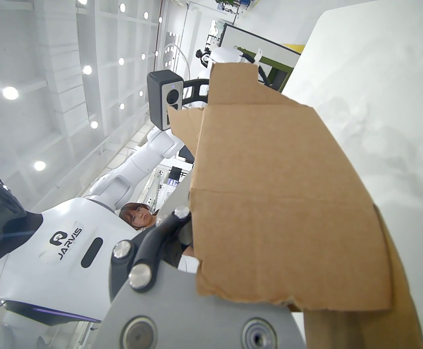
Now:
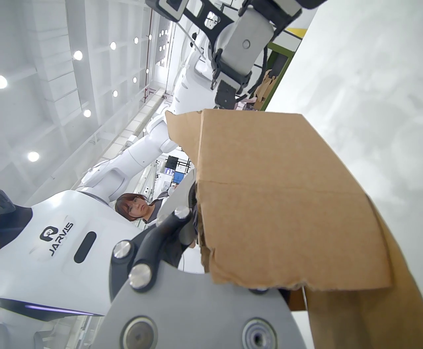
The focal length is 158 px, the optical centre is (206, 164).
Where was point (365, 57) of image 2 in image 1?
[355, 74]
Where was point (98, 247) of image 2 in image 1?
[104, 252]
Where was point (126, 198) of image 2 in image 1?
[129, 208]
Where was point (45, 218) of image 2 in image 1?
[55, 223]
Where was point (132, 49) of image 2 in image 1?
[139, 64]
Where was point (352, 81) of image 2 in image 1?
[344, 96]
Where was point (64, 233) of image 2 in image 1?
[73, 238]
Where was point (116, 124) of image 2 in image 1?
[121, 135]
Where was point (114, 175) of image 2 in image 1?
[118, 183]
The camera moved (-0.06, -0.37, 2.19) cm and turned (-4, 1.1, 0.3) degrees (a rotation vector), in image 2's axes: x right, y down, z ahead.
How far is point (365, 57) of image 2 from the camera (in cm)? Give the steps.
Same point in image 1: (355, 74)
Lens distortion: too large to triangulate
Estimated depth ≈ 24.7 cm
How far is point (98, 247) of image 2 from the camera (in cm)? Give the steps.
Same point in image 1: (104, 252)
Lens distortion: too large to triangulate
Estimated depth ≈ 35.0 cm
